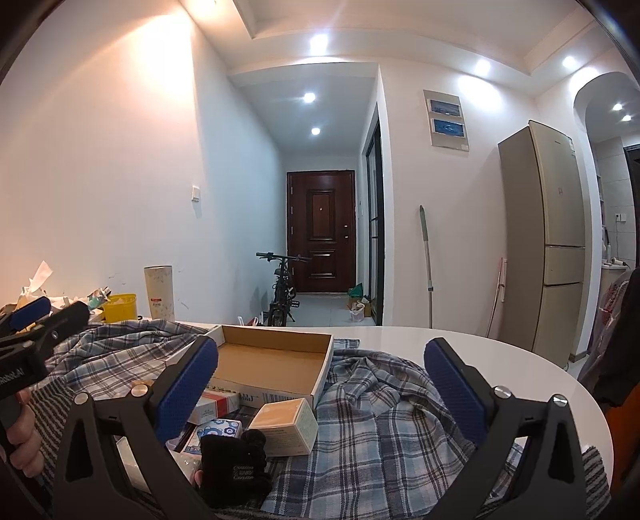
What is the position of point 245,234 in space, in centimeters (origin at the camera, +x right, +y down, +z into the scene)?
(-73.0, -32.7, 235.2)

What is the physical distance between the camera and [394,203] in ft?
5.034

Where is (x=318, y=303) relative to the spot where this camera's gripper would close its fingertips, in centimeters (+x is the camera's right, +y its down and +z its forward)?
(-1.4, 51.2, 354.5)

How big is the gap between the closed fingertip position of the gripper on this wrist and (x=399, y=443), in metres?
0.190

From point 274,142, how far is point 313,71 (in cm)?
180.1

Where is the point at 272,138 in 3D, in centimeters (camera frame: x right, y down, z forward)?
(-67.2, -186.7, 317.2)

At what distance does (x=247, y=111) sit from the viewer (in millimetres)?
2082

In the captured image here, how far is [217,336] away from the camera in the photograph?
0.460 metres

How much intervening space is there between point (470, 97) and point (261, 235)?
2.678 meters

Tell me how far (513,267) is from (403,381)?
172.1 cm

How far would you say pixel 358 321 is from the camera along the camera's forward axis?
289.0 centimetres

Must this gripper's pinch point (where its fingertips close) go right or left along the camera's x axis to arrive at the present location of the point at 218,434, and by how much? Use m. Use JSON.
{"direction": "left", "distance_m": 0.106}

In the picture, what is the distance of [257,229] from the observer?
107.06 inches

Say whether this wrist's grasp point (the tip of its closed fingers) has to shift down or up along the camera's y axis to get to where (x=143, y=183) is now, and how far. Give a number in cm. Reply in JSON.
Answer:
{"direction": "up", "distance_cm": 43.0}

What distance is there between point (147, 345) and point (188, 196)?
45.85 inches

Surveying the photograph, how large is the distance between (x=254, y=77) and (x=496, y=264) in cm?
249.3

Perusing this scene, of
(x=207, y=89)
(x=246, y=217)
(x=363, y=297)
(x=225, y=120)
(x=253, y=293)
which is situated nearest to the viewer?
(x=207, y=89)

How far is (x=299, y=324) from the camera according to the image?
281.0 centimetres

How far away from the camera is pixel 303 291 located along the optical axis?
4389 mm

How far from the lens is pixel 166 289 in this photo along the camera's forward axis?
1.809ft

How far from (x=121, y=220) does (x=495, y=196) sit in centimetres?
229.7

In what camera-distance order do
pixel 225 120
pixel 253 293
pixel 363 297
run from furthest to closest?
pixel 363 297 > pixel 253 293 > pixel 225 120

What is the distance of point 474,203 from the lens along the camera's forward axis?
1.482 metres

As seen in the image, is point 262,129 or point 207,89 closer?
point 207,89

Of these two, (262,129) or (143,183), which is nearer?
(143,183)

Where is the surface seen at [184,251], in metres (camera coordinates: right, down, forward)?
(-0.797, -0.091, 1.303)

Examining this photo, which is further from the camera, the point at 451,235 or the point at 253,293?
the point at 253,293
